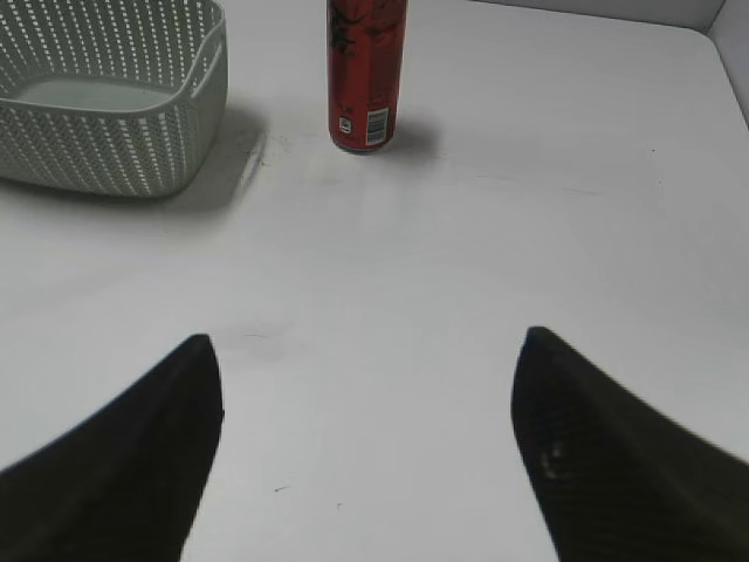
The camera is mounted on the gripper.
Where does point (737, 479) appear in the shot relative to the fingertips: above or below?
Below
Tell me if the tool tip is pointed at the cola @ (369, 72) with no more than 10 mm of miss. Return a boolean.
False
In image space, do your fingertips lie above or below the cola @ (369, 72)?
Below
